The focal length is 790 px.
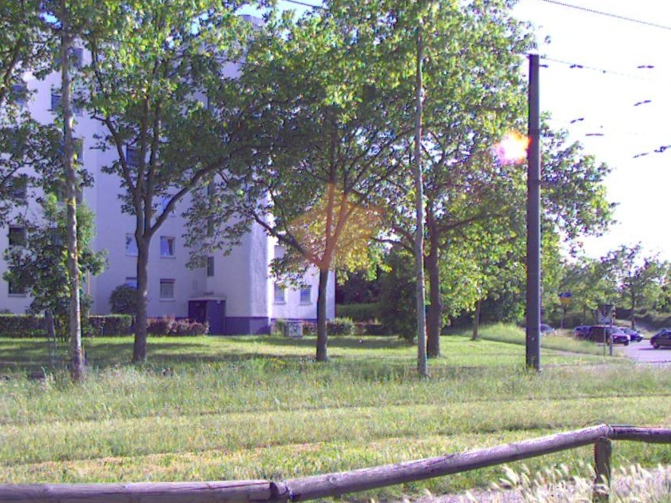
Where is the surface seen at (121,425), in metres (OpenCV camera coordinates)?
(-2.56, 2.00, 9.08)

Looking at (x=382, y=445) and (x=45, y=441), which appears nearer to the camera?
(x=45, y=441)

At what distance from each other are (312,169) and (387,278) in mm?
14587

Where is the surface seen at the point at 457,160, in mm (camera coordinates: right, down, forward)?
(4920, -3616, 34930)

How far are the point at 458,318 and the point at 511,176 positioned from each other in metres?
39.9

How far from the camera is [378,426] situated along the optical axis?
9929mm

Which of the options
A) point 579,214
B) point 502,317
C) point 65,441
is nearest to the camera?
point 65,441

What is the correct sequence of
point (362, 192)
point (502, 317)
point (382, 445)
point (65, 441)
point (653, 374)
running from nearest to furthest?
point (65, 441), point (382, 445), point (653, 374), point (362, 192), point (502, 317)

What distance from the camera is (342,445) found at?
8309 mm

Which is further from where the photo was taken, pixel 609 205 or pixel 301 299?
pixel 301 299

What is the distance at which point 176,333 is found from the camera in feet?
132

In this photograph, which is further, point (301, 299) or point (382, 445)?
point (301, 299)

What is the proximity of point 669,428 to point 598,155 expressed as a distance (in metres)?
30.8

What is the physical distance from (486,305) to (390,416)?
5964 cm

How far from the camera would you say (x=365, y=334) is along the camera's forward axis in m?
49.3

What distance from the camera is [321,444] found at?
851 centimetres

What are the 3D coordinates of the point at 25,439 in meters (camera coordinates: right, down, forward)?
(-3.23, 1.89, 7.72)

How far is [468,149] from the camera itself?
32259 mm

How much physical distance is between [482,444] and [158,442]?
3313 millimetres

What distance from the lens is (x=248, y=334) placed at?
43.0 metres

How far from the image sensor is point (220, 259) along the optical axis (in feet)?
172

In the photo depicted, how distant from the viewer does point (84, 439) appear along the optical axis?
8.03m

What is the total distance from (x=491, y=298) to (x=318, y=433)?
6205 cm
